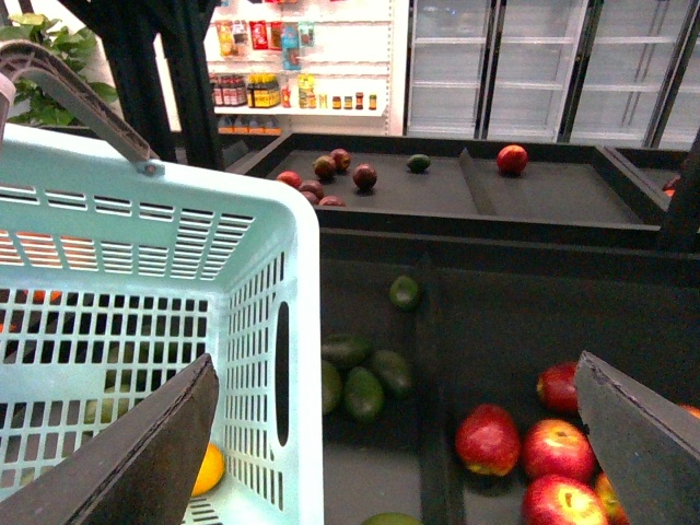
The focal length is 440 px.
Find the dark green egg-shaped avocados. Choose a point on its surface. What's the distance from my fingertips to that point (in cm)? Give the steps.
Where the fingertips would meet: pixel (384, 365), depth ~ 10.0 cm
Dark green egg-shaped avocados: pixel (365, 394), depth ~ 62.8 cm
Forward = object depth - fingertip depth = 62.8 - 10.0 = 52.8 cm
Right of the fingertips ~ 1.5 cm
Down from the fingertips ~ 16.0 cm
Straight-line distance = sqrt(forward**2 + right**2 + down**2) = sqrt(52.8**2 + 1.5**2 + 16.0**2) = 55.2 cm
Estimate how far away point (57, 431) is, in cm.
39.3
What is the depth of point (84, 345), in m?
0.427
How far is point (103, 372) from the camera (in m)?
0.416
